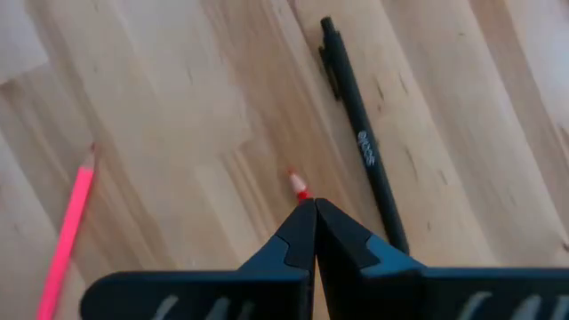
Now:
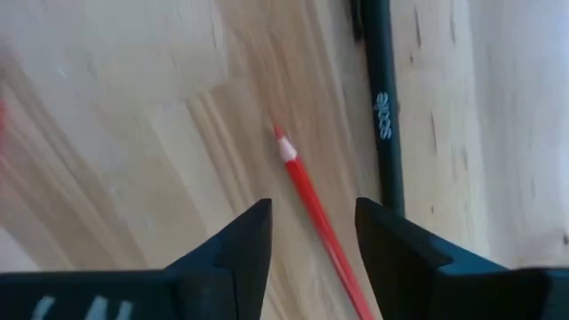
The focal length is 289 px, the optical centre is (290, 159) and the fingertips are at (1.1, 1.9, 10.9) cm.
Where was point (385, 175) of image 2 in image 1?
[378, 195]
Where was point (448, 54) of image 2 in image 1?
[405, 102]
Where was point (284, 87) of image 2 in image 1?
[290, 138]
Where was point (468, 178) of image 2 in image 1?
[452, 193]
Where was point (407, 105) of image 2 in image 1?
[383, 139]
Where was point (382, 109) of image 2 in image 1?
[364, 143]
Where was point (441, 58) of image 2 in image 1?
[400, 105]
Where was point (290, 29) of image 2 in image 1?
[290, 99]
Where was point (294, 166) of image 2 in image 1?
[304, 196]
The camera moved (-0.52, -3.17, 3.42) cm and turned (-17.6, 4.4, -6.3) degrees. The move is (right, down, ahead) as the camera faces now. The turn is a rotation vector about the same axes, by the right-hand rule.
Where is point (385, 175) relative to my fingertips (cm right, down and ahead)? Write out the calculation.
Same point in image 1: (378, 195)
Lens distortion: small
Corrected for the turn = (378, 195) rotated by (17.6, -4.4, 6.3) degrees = (355, 114)
Parallax in y = 114 - 175 = -61 px
Pixels from centre = 114 - 159 = -45 px
Depth = (focal length * move down - pixels from centre * move ahead) / parallax = (289 * (-3.17) - (-45) * 3.42) / (-61) = (-916.13 - (-153.9)) / (-61) = -762.23 / (-61) = 12.5 cm
Right of the camera = (x - centre x) * depth / focal length = (385 - 290) * 12.5 / 289 = 4.1 cm
Down from the camera = (y - centre y) * depth / focal length = (175 - 159) * 12.5 / 289 = 0.7 cm
Offset = (right, down, depth) - fingertips = (4.1, 0.7, 12.5) - (1.1, 1.9, 10.9) = (3.0, -1.2, 1.6) cm
Between the fingers? no
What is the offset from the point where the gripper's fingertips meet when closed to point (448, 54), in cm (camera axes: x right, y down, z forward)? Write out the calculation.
Same point in image 1: (405, 102)
Lens distortion: small
Corrected for the turn = (405, 102) rotated by (17.6, -4.4, 6.3) degrees = (402, 18)
Parallax in x = 402 - 448 = -46 px
Pixels from centre = 402 - 290 = 112 px
Depth = (focal length * move right - pixels from centre * move ahead) / parallax = (289 * (-0.52) - 112 * 3.42) / (-46) = (-150.28 - 383.04) / (-46) = -533.32 / (-46) = 11.6 cm
Right of the camera = (x - centre x) * depth / focal length = (448 - 290) * 11.6 / 289 = 6.3 cm
Down from the camera = (y - centre y) * depth / focal length = (54 - 159) * 11.6 / 289 = -4.2 cm
Offset = (right, down, depth) - fingertips = (6.3, -4.2, 11.6) - (1.1, 1.9, 10.9) = (5.2, -6.1, 0.7) cm
Between the fingers? no
